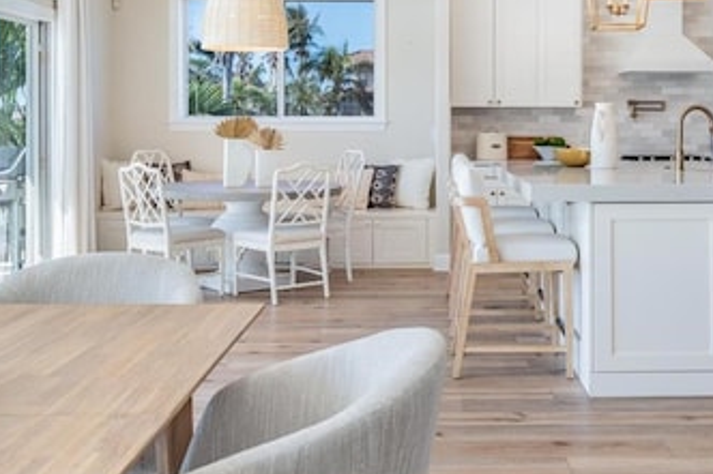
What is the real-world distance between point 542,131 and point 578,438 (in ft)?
14.9

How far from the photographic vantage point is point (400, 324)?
478 cm

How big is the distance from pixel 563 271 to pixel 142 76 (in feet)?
16.3

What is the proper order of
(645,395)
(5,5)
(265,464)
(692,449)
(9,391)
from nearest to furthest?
1. (265,464)
2. (9,391)
3. (692,449)
4. (645,395)
5. (5,5)

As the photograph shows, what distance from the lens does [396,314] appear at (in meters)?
5.21

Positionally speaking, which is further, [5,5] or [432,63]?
[432,63]

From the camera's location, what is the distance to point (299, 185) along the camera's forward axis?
5.86 meters

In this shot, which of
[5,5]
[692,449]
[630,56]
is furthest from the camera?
[630,56]

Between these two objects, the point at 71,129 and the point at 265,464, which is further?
the point at 71,129

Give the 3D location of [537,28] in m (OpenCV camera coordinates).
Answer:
(1.49, -1.72, 6.73)

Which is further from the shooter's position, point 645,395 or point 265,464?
point 645,395

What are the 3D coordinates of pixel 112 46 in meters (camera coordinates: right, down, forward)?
(-2.07, -1.65, 7.43)

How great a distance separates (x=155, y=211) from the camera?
5.76 metres

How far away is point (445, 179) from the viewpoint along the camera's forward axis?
258 inches

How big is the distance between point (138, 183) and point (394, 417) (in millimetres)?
4848

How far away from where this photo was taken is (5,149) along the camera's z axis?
590 cm

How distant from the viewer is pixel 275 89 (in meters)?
7.45

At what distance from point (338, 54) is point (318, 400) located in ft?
20.3

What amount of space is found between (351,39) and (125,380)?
251 inches

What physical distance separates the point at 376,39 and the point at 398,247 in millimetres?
1851

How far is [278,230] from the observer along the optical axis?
5.70 m

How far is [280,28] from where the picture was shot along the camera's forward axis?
231 inches

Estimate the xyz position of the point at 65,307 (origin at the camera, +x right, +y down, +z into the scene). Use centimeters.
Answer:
(-60, 14, 187)
